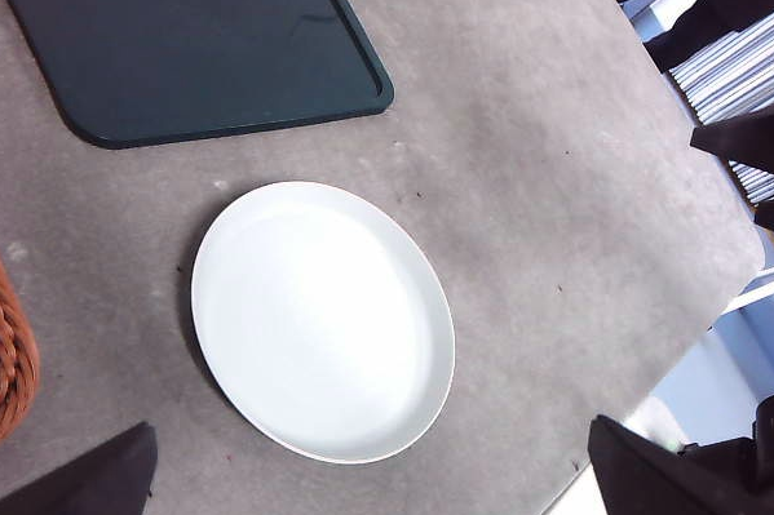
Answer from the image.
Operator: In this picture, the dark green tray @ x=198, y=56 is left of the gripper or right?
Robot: Left.
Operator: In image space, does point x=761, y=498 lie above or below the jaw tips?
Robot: In the image, point x=761, y=498 is below the jaw tips.
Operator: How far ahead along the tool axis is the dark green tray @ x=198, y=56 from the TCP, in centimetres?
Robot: 33.0 cm forward.
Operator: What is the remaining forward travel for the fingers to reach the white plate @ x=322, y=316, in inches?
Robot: Around 9.6 in to go.
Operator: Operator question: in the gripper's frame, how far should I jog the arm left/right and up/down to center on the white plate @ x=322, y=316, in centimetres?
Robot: You'd move 3.5 cm to the left and 7.5 cm down.
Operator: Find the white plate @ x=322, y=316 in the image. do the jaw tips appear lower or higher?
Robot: The jaw tips are lower in the image.
